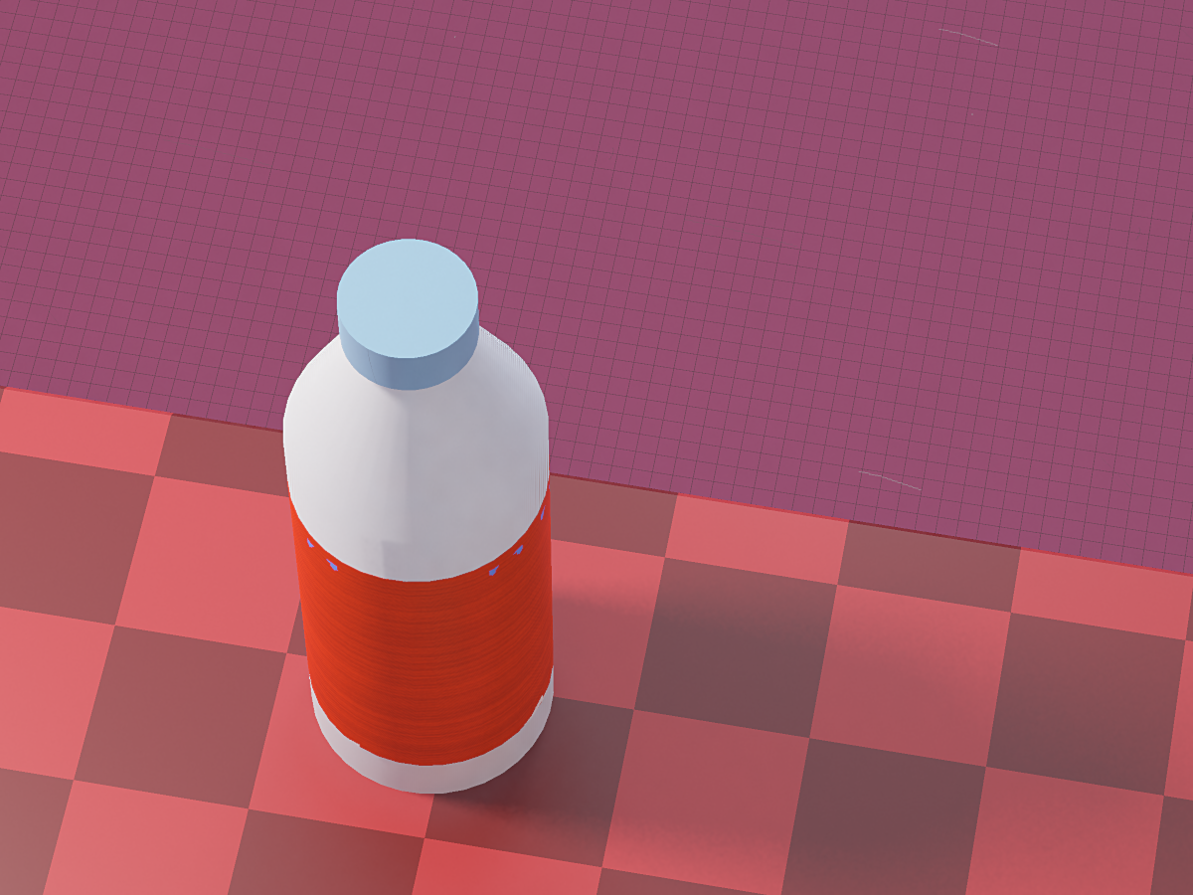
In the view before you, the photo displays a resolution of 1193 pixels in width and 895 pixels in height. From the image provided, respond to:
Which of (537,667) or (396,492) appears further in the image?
(537,667)

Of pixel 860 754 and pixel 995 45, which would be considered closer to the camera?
pixel 860 754

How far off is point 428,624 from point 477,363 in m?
0.074

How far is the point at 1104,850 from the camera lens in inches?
45.68

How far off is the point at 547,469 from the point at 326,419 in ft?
0.186

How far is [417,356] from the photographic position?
3.364 feet

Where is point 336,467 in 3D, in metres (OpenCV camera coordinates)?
(-0.057, 0.004, 1.060)

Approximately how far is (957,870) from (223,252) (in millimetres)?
1202

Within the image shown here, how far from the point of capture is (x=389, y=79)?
2.366 m

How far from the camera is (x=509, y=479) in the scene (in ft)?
3.496

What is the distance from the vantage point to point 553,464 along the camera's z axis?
7.396 ft

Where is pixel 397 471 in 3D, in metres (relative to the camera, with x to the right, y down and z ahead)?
(-0.043, 0.005, 1.053)

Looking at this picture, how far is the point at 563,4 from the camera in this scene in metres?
2.388

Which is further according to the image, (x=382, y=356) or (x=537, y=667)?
(x=537, y=667)

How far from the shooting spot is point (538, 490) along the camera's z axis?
108.0cm

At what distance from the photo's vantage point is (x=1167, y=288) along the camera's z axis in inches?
90.67

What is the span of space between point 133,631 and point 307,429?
144 millimetres

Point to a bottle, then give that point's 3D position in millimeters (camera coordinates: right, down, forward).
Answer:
(422, 528), at (-38, 18, 1062)
